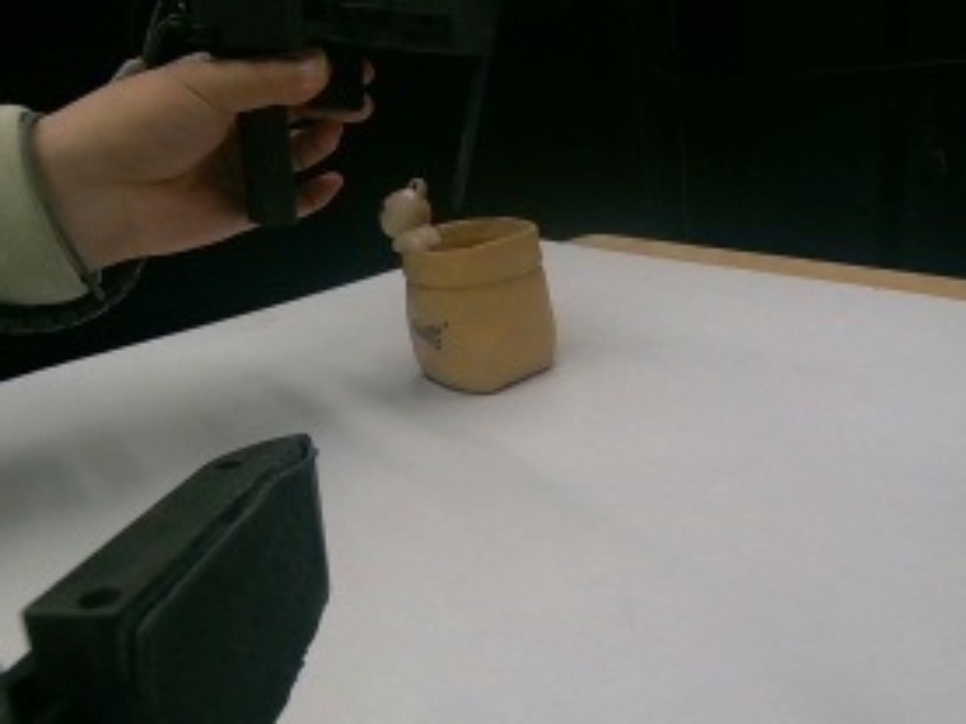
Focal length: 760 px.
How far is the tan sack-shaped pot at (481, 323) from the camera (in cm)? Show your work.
Actual span: about 7.3 cm
Opposite edges: (411, 318), (549, 291)
Apparent span = sqrt((549 - 411)^2 + (318 - 291)^2) = 141 px
Depth = focal length * actual span / apparent span = 760 * 7.3 / 141 = 39.3 cm
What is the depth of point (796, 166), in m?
1.468
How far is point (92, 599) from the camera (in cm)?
6.0
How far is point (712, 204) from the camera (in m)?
1.509
